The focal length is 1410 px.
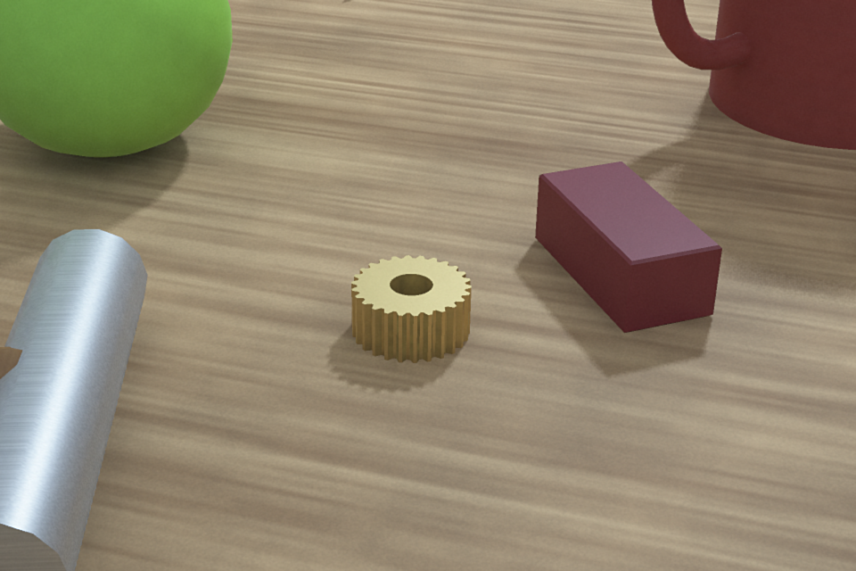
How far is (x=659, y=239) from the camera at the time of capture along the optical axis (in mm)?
354

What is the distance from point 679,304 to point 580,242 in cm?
3.1

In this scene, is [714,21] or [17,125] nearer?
[17,125]

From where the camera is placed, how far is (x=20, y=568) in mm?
254

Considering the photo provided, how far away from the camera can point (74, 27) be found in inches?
15.40

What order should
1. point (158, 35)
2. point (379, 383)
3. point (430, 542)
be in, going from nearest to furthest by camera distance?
point (430, 542)
point (379, 383)
point (158, 35)

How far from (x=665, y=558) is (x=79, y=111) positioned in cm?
21.7

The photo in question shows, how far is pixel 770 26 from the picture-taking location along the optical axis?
446mm

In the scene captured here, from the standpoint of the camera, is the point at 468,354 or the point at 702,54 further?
the point at 702,54

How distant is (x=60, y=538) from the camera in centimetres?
25.5

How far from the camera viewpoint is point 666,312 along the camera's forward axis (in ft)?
1.168

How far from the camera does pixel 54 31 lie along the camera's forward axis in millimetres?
391

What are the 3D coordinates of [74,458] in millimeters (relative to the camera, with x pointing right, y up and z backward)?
(-69, -34, -273)

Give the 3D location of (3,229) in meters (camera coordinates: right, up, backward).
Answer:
(-0.120, 0.016, -0.398)

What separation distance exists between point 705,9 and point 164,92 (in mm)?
253

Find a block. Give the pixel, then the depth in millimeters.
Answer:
[627,246], 351 millimeters

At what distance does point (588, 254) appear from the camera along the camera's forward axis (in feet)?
1.201

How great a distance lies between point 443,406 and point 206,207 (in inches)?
4.73
